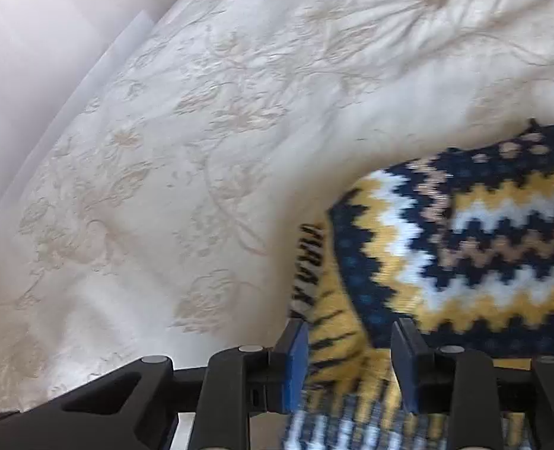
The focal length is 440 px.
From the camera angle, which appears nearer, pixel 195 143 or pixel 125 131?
pixel 195 143

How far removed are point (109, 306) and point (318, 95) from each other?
0.870 ft

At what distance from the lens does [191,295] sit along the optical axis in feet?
1.107

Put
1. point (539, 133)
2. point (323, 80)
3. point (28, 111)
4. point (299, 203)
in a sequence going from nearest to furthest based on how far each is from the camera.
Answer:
point (539, 133)
point (299, 203)
point (323, 80)
point (28, 111)

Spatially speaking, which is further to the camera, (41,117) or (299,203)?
(41,117)

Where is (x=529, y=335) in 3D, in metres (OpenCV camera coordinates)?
(0.122, 0.055, 0.185)

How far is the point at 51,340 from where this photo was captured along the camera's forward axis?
0.374 meters

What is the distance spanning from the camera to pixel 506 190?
22.9 centimetres

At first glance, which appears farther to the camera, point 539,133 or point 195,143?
point 195,143

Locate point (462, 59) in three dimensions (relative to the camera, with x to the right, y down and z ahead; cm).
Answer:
(15.0, -13.9, 32.4)

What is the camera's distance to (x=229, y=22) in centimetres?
54.7

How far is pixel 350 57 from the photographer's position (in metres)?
0.393

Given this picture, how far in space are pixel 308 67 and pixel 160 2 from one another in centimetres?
130.7

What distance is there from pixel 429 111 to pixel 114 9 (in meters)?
1.364

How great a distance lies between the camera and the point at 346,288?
0.826 feet

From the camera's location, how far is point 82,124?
57.3cm

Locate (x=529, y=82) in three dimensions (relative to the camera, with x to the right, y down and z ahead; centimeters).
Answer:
(18.7, -11.0, 28.2)

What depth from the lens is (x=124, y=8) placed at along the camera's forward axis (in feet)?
4.372

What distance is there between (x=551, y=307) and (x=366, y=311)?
0.332 feet

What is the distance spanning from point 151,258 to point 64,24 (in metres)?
1.186

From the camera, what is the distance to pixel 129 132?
499mm

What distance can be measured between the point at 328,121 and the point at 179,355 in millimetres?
222

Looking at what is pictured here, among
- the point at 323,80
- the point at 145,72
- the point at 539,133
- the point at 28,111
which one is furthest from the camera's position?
the point at 28,111
